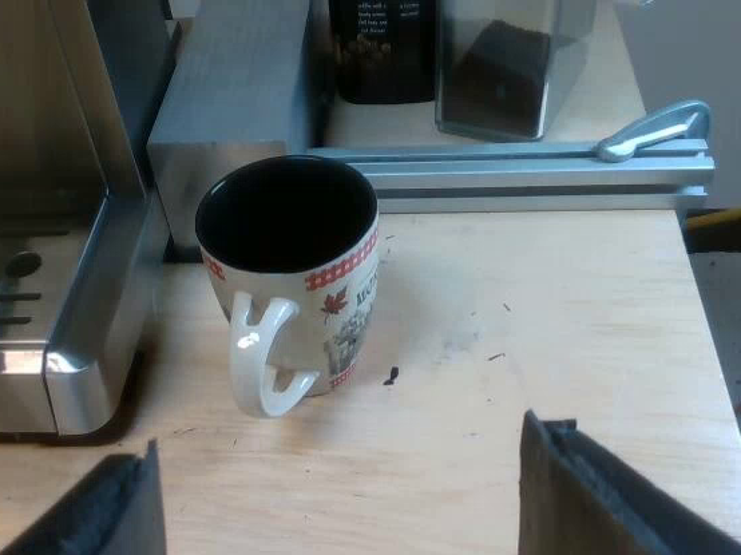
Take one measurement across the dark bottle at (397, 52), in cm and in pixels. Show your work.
Physical size ≈ 7.0 cm
Opposite edges: (332, 52), (434, 52)
Apparent size = 434 − 332 = 102 px
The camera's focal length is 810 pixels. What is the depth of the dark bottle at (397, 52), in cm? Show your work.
Depth = focal length × physical size ÷ apparent size = 810 × 7.0 ÷ 102 = 55.6 cm
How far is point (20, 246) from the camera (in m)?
0.426
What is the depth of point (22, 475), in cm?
40.5
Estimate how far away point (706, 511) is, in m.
0.355
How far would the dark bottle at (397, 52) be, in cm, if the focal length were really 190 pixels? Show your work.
Depth = focal length × physical size ÷ apparent size = 190 × 7.0 ÷ 102 = 13.0 cm
